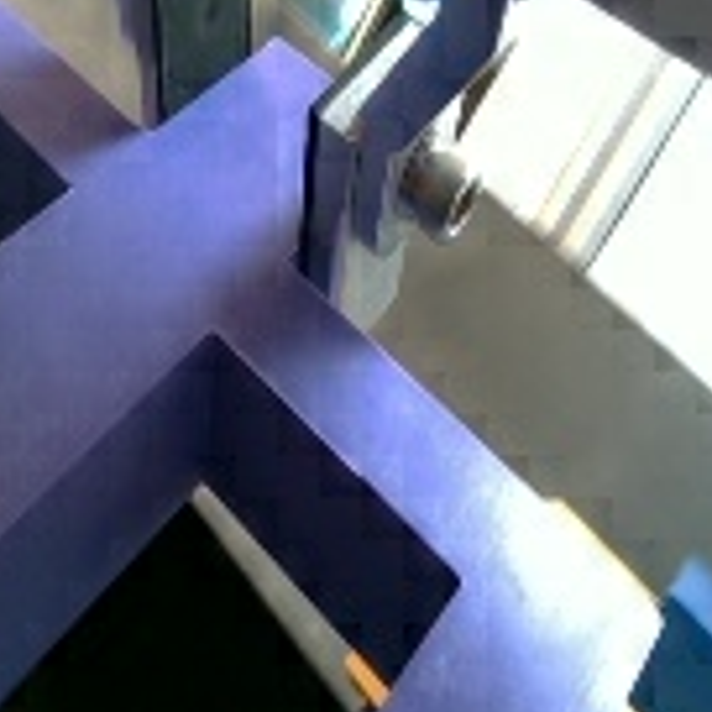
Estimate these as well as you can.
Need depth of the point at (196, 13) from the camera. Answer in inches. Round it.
5 in.

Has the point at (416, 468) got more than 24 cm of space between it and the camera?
No.

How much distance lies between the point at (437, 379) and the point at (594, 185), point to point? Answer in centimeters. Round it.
54 cm.

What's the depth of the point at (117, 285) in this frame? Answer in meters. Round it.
0.11 m.

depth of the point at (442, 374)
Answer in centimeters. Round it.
57 cm.

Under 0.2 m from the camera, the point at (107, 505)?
Yes.

